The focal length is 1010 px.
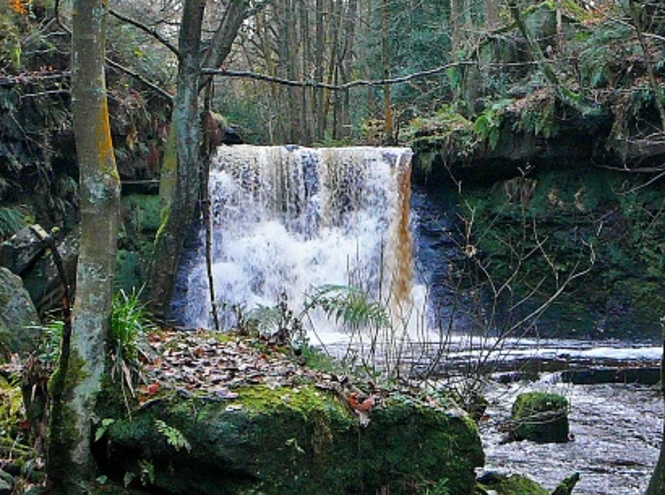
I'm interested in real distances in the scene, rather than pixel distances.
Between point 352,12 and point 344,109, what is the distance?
3.28m

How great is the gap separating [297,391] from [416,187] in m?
17.2

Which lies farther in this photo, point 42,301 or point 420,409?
point 42,301

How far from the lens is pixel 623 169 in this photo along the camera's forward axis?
20538mm

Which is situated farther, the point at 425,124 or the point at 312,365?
the point at 425,124

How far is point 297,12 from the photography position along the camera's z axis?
32.0 m

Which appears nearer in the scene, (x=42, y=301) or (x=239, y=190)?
(x=42, y=301)

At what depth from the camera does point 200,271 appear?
21074mm

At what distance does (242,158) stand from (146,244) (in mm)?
2769

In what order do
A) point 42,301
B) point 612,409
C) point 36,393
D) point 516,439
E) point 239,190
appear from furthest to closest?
point 239,190, point 42,301, point 612,409, point 516,439, point 36,393

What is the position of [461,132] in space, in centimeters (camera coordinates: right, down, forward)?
(287, -255, 2252)

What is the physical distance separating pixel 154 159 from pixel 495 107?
24.2ft

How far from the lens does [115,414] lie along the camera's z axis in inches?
246

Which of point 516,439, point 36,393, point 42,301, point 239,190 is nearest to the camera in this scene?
point 36,393

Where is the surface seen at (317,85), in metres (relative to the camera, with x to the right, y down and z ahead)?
(-0.14, -1.55, 9.75)

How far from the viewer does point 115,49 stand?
1796cm

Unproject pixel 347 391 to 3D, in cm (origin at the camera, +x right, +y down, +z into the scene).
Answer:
(10, 97, 674)

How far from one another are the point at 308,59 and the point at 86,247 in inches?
1046

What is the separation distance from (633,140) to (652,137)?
1.43 meters

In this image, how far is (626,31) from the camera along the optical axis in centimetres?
1979

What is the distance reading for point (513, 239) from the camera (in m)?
23.0

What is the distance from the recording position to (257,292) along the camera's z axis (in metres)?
20.9

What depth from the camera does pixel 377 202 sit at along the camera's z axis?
73.4 ft
